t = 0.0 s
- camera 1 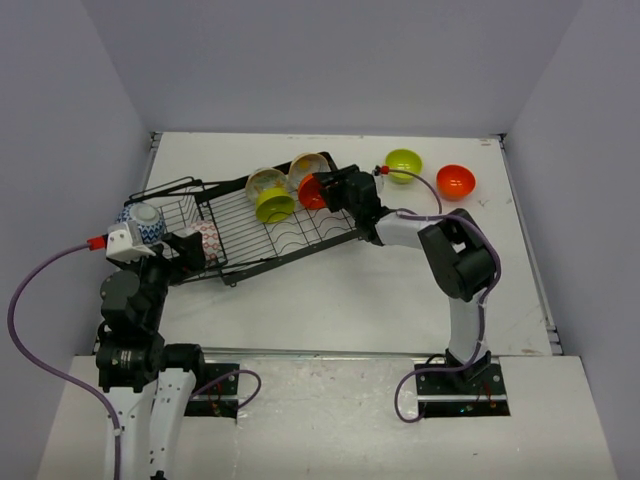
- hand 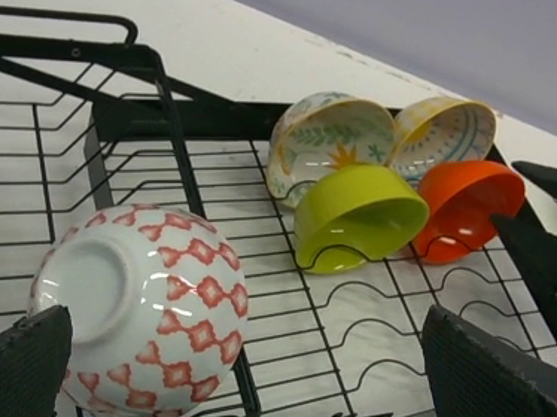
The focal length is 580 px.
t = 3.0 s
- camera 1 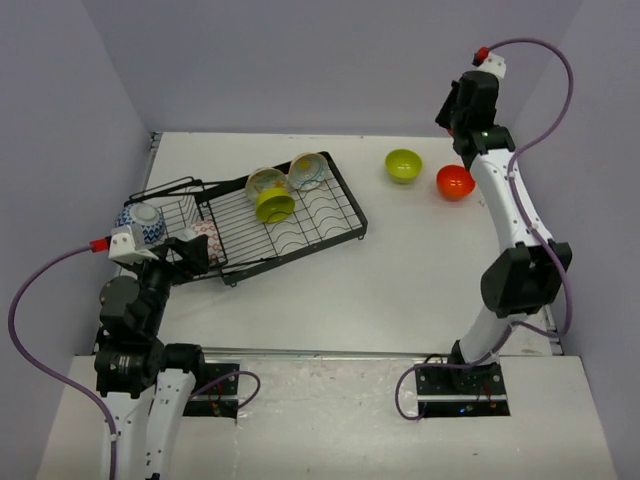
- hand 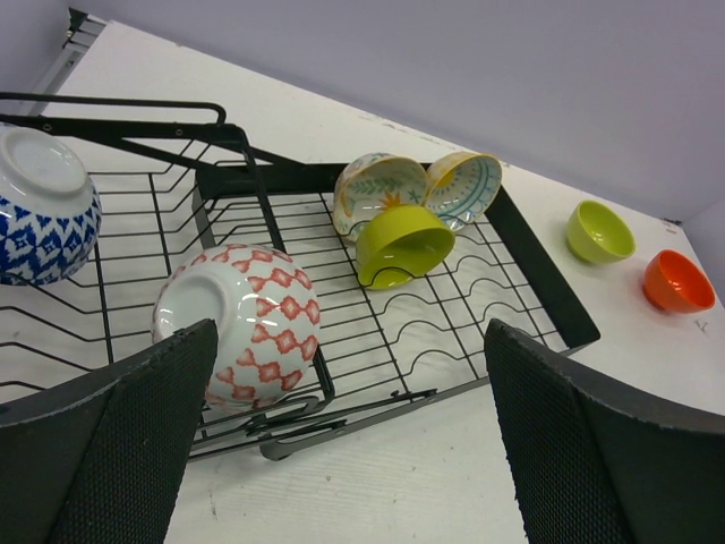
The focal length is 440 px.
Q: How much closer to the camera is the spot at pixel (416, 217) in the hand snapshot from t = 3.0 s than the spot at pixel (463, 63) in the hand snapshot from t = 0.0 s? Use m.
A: 0.304
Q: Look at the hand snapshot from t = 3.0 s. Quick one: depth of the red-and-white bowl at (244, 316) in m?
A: 0.249
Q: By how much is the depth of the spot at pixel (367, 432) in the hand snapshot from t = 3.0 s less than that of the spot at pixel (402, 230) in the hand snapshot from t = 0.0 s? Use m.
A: 0.070
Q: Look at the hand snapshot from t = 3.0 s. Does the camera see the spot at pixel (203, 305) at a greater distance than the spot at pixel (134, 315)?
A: No.
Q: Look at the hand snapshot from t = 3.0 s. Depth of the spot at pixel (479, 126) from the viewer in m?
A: 0.745
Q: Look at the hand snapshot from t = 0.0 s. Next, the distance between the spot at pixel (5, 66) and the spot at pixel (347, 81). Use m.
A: 0.406
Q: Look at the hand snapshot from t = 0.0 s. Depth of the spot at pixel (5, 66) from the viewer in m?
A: 0.382
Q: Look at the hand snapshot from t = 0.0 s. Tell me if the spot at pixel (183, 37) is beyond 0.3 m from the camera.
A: Yes.
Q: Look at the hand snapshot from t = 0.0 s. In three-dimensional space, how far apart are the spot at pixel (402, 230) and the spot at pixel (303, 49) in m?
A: 0.293
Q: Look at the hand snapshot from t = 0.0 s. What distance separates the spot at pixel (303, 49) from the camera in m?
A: 0.690
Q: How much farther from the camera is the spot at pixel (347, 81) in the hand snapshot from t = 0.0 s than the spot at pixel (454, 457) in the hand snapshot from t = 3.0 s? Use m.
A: 0.248
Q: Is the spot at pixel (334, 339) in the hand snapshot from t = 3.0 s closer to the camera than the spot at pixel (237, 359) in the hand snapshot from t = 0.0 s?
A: No.
